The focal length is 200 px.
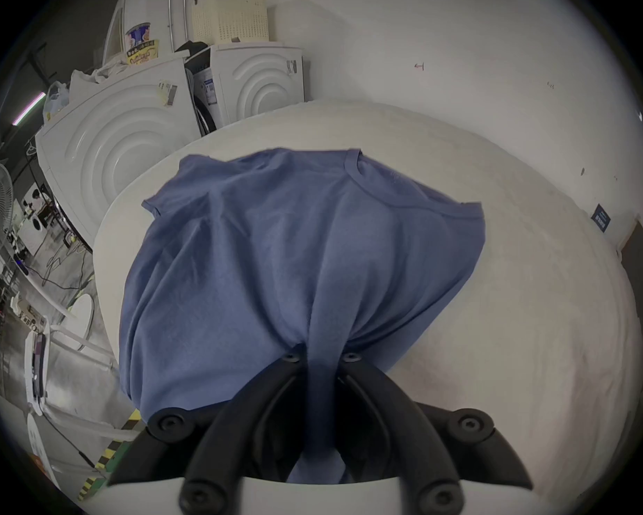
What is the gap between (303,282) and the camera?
0.449 feet

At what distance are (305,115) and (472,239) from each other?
1.797ft

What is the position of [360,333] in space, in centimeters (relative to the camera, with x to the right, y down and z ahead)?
(2.6, 5.0, 12.2)

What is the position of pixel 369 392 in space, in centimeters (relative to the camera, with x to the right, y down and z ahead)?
(1.8, 5.1, 6.2)

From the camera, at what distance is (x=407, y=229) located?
0.564 feet

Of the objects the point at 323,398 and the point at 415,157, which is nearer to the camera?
the point at 323,398

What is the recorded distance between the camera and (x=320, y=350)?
0.10 metres

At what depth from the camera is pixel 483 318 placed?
0.413ft

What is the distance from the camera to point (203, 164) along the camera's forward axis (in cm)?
25.5

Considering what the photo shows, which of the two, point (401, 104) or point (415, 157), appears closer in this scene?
point (415, 157)

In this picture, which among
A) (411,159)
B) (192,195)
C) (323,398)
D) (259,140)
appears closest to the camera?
(323,398)

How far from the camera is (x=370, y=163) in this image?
0.858 feet

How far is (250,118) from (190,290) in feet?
2.02

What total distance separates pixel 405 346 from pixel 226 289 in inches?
5.34

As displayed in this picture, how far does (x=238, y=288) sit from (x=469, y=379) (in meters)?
0.18

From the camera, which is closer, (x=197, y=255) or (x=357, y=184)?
(x=197, y=255)

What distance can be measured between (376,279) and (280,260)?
73mm

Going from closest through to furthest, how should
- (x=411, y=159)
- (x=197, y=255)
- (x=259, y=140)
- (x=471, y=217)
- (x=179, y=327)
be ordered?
1. (x=179, y=327)
2. (x=197, y=255)
3. (x=471, y=217)
4. (x=411, y=159)
5. (x=259, y=140)

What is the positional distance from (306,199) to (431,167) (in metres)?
0.22

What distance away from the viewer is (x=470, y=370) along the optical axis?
0.339ft

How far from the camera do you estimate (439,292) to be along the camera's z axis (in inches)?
5.50

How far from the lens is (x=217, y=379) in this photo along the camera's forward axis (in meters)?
0.10

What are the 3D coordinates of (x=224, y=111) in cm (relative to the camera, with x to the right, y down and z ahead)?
(-37.0, -56.5, 56.7)
